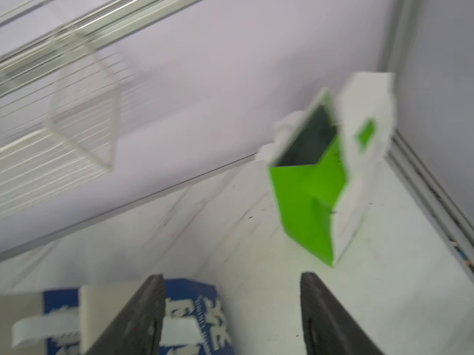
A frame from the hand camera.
the bag seen at (303, 199) left or right of hand:
right
